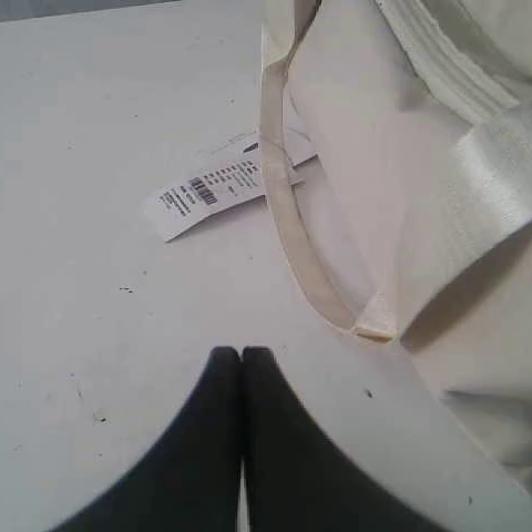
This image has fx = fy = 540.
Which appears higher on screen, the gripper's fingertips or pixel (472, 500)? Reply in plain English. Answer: The gripper's fingertips are higher in the picture.
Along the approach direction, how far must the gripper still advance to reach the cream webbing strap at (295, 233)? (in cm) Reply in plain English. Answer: For the fingertips to be even with the cream webbing strap at (295, 233), the arm must advance 20.8 cm.
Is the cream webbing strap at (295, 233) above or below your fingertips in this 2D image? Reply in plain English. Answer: The cream webbing strap at (295, 233) appears above the fingertips in the 2D image.
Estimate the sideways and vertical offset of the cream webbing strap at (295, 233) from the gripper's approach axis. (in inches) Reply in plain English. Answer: The sideways and vertical offset from the gripper's axis to the cream webbing strap at (295, 233) is 1.4 in to the right and 1.5 in down.
